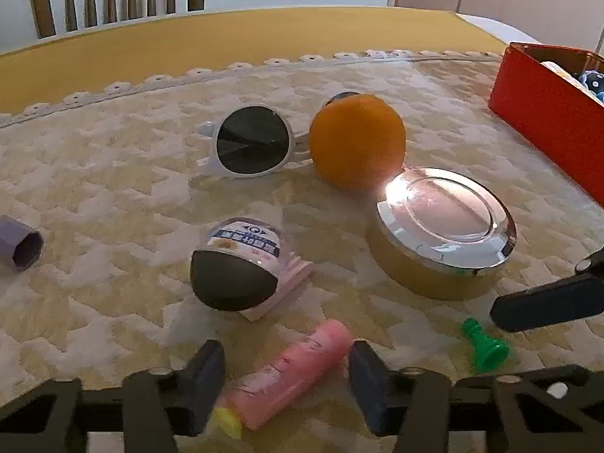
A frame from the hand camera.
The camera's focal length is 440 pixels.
spatial distance the orange toy seen at (x=356, y=133) to the pink tube seen at (x=262, y=393) - 0.135 m
estimated width of the orange toy - 0.053 m
camera proximity the pink tube vs the orange toy - The pink tube
the pink tube breadth - 0.016 m
